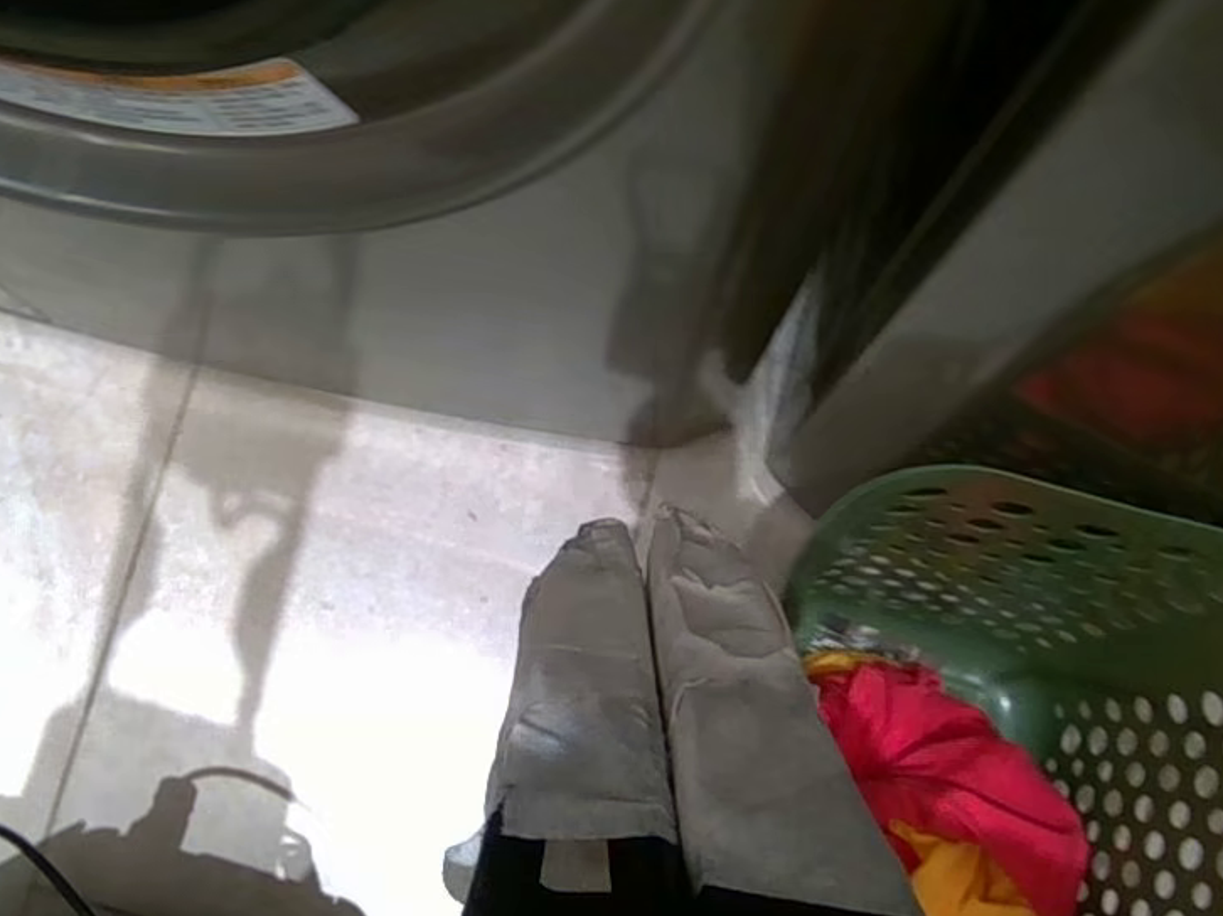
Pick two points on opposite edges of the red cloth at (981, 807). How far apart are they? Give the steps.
Physical size ≈ 18.3 cm
Endpoints: (820, 677), (1079, 886)
Apparent size = sqrt((1079 - 820)^2 + (886 - 677)^2) = 333 px
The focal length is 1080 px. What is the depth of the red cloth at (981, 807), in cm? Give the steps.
Distance from the camera = focal length * physical size / apparent size = 1080 * 18.3 / 333 = 59.4 cm
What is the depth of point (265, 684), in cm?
73.6
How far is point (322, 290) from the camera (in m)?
0.530
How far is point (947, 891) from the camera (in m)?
0.604
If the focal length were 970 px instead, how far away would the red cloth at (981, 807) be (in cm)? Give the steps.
Distance from the camera = focal length * physical size / apparent size = 970 * 18.3 / 333 = 53.3 cm
